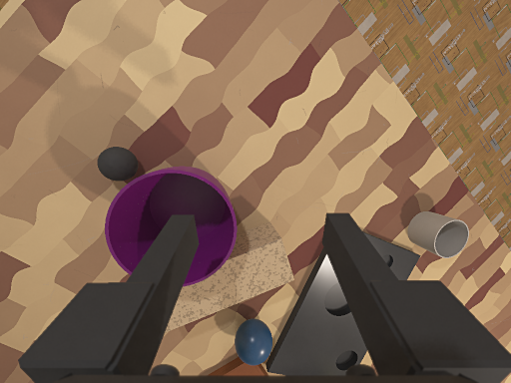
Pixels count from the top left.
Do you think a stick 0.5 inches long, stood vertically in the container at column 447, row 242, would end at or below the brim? yes
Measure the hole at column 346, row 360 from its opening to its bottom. 0.3 inches
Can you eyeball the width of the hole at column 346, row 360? 1.3 inches
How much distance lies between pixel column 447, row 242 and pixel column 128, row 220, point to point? 13.9 inches
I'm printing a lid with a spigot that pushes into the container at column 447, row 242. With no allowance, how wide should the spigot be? 1.8 inches
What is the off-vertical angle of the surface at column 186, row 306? 90°
